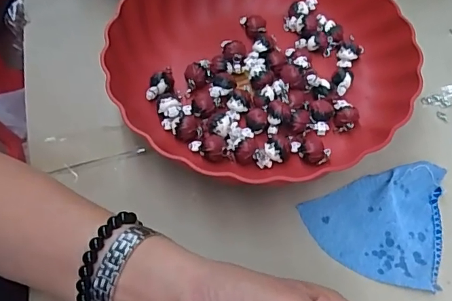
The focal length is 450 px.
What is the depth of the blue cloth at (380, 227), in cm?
33.4
